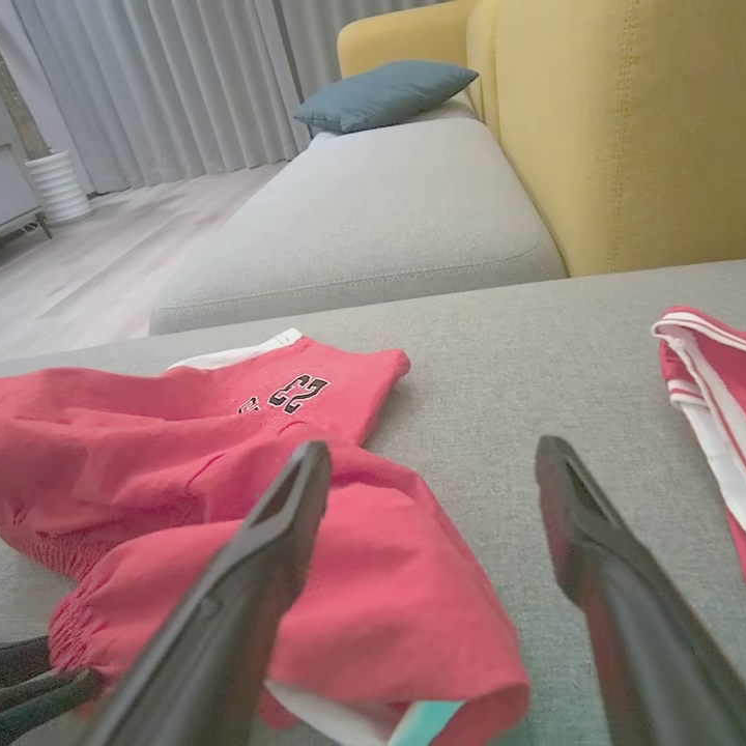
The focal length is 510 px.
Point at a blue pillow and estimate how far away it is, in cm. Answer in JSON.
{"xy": [380, 96], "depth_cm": 151.9}
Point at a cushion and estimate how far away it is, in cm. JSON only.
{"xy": [395, 219], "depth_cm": 70.1}
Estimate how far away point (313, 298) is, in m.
0.630
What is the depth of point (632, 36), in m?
0.442
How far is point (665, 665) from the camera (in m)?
0.063
